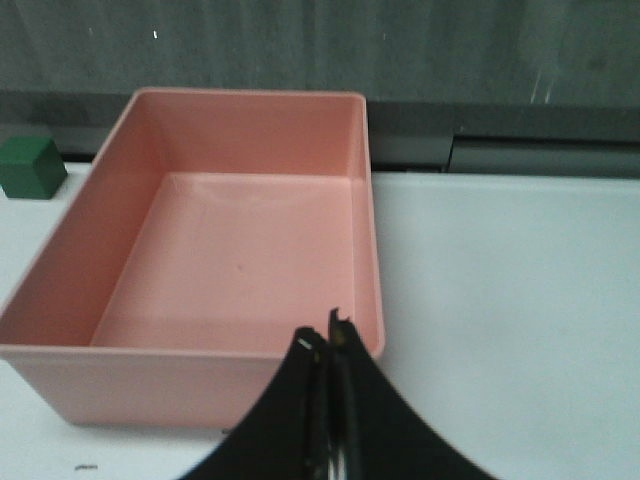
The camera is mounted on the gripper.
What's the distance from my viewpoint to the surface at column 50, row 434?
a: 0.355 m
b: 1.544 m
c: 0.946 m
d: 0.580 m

a

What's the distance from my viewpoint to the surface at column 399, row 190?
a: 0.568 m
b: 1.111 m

a

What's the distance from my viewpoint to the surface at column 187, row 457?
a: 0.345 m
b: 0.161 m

a

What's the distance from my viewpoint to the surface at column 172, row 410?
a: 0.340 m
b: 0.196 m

a

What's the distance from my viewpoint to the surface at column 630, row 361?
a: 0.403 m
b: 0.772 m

a

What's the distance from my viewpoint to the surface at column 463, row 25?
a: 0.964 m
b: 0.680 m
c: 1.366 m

b

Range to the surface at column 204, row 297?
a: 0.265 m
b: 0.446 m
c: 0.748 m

b

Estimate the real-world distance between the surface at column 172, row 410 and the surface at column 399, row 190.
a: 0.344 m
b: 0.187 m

a

